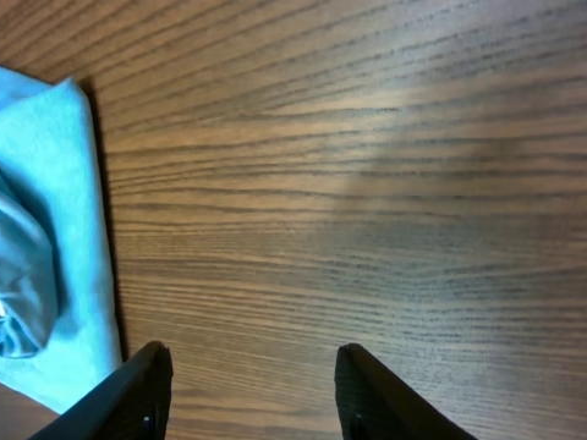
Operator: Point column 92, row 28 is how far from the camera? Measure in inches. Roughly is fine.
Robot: 8 inches.
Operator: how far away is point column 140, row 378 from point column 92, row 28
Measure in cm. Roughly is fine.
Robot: 20 centimeters.
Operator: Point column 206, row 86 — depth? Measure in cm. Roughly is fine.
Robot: 18 centimeters.
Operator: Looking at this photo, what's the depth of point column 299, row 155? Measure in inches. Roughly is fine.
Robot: 7 inches.
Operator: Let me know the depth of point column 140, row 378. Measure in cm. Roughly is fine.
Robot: 7 centimeters.
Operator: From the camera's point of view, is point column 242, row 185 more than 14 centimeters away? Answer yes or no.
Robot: Yes.
